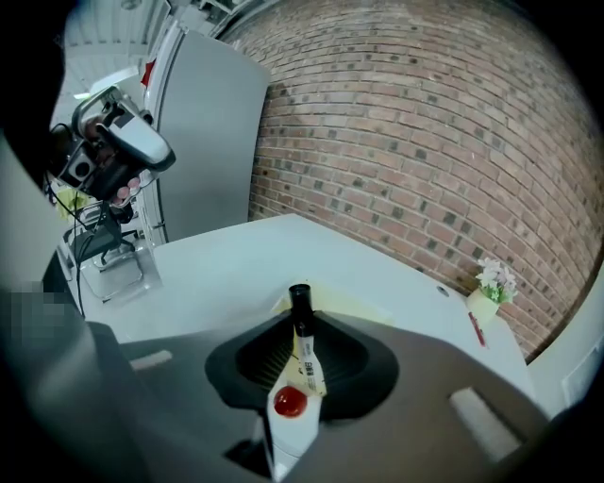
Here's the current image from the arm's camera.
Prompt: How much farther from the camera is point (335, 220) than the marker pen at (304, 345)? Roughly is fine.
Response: The gap is 523 mm.

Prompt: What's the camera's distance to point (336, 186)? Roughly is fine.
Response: Its depth is about 581 mm.

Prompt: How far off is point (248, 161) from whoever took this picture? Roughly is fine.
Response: About 702 mm.

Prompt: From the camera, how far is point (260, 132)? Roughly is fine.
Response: About 719 mm from the camera.

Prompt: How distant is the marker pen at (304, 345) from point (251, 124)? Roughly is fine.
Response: About 882 mm apart.

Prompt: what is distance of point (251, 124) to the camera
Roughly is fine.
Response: Roughly 596 mm.

